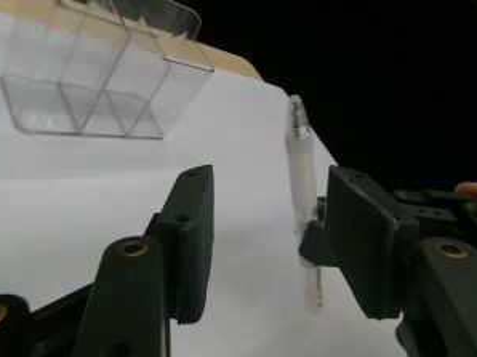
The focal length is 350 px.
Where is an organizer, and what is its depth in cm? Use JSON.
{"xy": [108, 69], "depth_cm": 22.9}
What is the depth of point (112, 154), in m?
0.285
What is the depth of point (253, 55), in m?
1.429
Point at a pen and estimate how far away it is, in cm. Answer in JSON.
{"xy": [300, 132], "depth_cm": 14.3}
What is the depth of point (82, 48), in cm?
20.8
